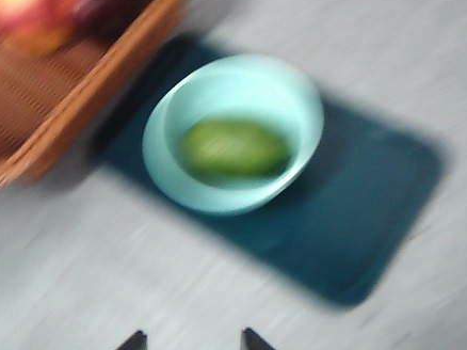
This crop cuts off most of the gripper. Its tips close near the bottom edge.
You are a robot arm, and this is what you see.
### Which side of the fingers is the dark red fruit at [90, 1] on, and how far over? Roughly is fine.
Left 9 cm.

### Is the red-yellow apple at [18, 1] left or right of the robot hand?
Left.

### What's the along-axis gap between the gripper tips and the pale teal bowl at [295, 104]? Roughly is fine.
Approximately 26 cm.

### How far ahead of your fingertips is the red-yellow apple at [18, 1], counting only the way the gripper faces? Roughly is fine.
Approximately 37 cm.

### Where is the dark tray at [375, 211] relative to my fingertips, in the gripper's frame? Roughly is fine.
Right 14 cm; down 5 cm; forward 24 cm.

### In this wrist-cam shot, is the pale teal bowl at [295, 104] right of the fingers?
Yes.

